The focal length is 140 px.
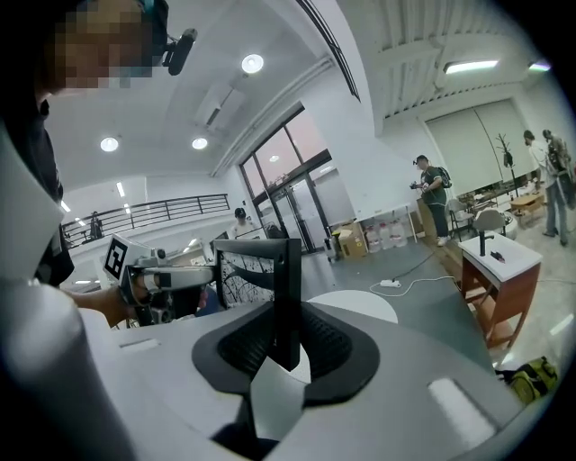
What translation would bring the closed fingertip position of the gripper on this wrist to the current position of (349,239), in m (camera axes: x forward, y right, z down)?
(2.606, 1.306, 0.038)

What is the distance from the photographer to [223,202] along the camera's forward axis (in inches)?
227.27

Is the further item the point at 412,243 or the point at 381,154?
the point at 381,154

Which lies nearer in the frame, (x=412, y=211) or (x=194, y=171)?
(x=412, y=211)

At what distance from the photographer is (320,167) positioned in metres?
3.663

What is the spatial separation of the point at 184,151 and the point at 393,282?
7027 mm

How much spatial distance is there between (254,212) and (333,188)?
320.5 cm

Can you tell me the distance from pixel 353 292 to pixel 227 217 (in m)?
5.787

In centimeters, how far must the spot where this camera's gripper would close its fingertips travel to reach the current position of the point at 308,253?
462.7

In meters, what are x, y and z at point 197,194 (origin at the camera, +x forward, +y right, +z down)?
(4.939, -3.731, -1.650)

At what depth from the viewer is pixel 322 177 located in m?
3.716

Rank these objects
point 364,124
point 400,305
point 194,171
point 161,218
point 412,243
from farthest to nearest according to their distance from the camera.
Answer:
point 194,171 → point 161,218 → point 364,124 → point 412,243 → point 400,305

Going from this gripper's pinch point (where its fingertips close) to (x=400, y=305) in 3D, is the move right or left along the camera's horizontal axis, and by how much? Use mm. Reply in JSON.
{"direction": "right", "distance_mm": 1113}

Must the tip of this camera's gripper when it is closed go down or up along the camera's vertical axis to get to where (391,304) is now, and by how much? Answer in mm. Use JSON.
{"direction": "down", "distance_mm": 665}

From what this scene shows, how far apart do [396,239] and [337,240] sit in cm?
137.3

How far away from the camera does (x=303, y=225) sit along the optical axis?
4473 mm

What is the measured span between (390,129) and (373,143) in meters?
0.532

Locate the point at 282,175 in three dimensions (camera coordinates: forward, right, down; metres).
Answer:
(4.420, -0.187, -2.031)

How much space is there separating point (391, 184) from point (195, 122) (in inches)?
238.24

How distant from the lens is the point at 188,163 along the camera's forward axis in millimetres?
4596

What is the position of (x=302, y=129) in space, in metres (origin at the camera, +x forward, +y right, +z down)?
(3.585, 0.469, -3.261)

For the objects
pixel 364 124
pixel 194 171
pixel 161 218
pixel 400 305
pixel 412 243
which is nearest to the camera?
pixel 400 305

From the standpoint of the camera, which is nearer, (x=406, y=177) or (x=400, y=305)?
(x=400, y=305)

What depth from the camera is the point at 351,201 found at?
314.8 cm

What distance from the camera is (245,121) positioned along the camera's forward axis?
3.830 metres

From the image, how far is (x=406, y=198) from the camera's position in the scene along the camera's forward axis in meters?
2.388

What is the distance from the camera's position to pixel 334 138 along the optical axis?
2.945m
